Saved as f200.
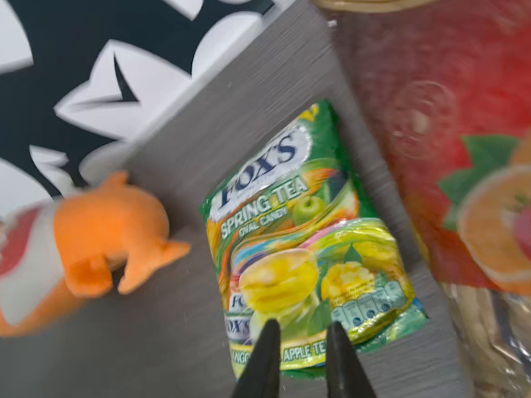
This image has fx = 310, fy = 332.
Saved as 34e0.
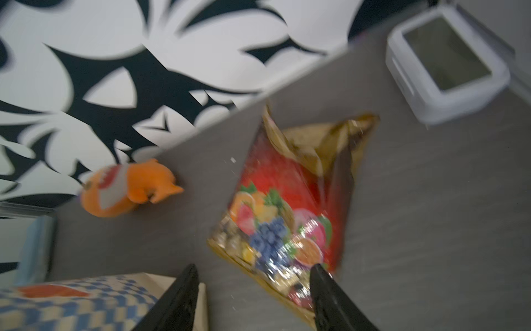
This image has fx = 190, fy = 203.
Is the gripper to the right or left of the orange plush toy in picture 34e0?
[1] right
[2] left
1
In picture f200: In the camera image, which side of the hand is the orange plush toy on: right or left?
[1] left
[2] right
1
